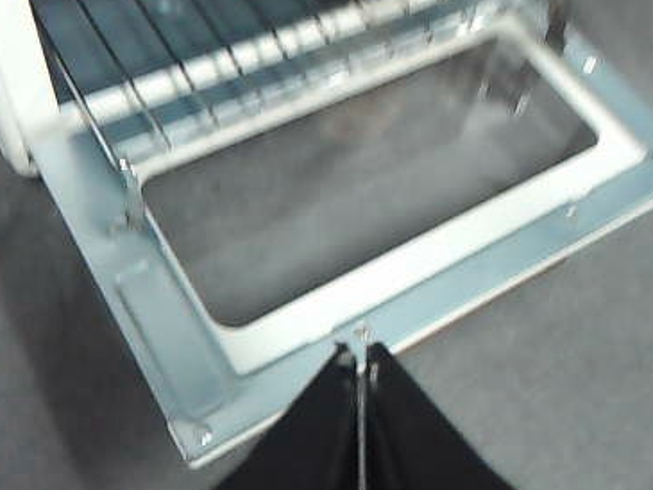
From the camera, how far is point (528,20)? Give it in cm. Point (528,20) sits about 48.3 cm away.
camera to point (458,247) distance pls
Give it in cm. Looks like 36.7 cm.
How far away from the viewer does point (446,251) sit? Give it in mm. Close to 365 mm.
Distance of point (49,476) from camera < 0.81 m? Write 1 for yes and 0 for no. 1
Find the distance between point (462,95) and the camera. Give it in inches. Close to 18.2 in.
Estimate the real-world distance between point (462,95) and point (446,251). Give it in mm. Somewhere around 135 mm.
